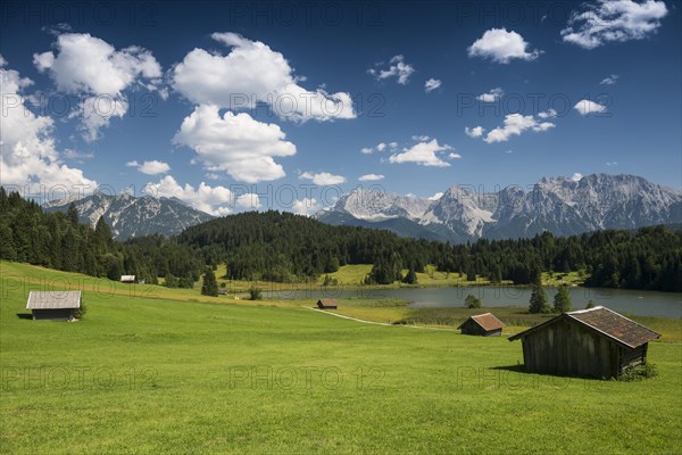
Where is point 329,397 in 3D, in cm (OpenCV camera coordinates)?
(-63, 898, 2445)

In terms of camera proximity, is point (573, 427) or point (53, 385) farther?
point (53, 385)

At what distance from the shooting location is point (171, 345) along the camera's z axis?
5184cm

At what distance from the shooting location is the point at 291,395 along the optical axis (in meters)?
25.3

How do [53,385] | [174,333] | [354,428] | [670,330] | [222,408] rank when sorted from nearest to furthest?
[354,428] < [222,408] < [53,385] < [174,333] < [670,330]

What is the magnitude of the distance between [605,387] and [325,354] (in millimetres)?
25480

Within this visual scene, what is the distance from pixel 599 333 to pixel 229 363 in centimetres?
2890

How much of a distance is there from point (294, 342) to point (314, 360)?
15695 mm

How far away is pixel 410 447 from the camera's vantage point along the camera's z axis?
16.2 metres

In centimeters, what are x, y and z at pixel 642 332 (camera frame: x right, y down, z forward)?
(2340, 815, 3588)

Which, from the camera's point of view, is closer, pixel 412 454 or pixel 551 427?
pixel 412 454

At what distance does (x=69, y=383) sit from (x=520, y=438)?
1045 inches

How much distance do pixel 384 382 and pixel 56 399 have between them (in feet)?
60.8

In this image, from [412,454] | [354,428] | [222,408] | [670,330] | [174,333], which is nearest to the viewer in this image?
[412,454]

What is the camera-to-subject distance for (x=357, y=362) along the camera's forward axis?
4031 centimetres

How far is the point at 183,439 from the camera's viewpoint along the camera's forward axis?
56.1 feet

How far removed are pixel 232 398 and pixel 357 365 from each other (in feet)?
50.8

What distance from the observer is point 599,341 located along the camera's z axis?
33.2 metres

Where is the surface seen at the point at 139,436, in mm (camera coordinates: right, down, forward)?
(-7673, 7932, 17594)

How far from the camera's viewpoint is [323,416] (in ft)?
66.0

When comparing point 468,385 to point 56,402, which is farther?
point 468,385

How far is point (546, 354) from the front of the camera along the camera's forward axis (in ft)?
118

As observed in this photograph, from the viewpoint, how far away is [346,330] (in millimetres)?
74625
